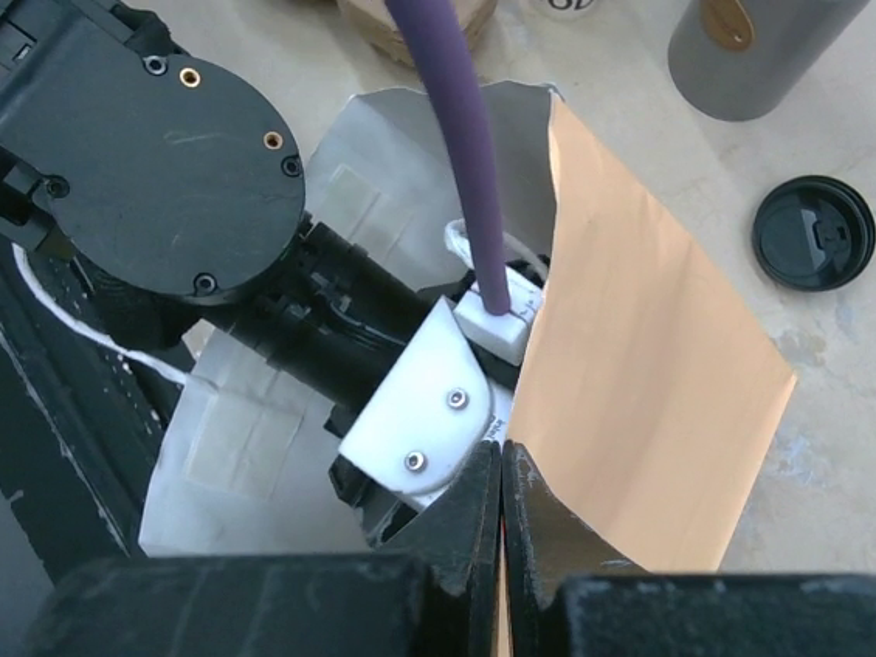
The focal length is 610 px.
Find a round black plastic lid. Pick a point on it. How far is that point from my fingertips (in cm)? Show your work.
Where the fingertips would meet: at (502, 454), depth ≈ 14.9 cm
Round black plastic lid: at (814, 225), depth ≈ 47.7 cm
Ahead = object depth − fingertip depth = 47.7 − 14.9 = 32.8 cm
Right of the fingertips ≈ 24.3 cm
Down from the fingertips ≈ -14.1 cm
Total distance = √(ahead² + right² + down²) = √(32.8² + 24.3² + (-14.1)²) = 43.2 cm
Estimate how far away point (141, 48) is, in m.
0.14
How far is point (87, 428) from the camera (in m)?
0.42
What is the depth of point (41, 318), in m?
0.43
